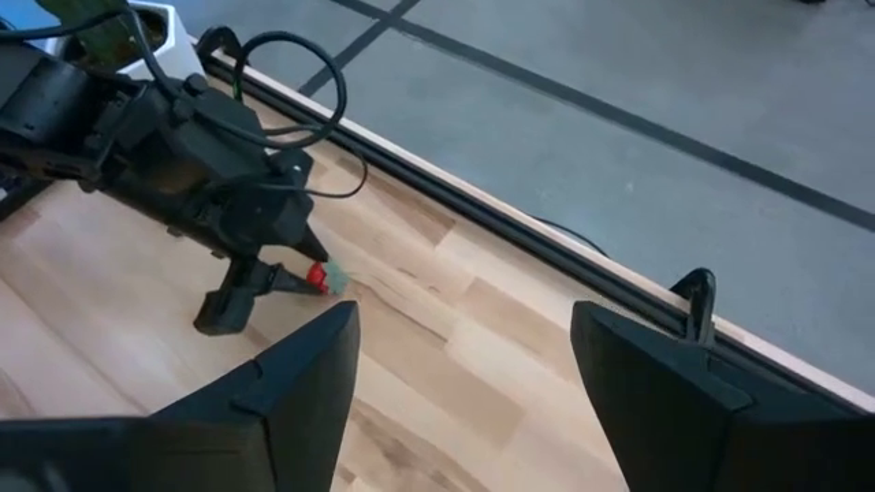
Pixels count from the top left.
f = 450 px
The Euclidean distance from the gripper fingertips to the strawberry at x=317, y=279 is 36 cm.
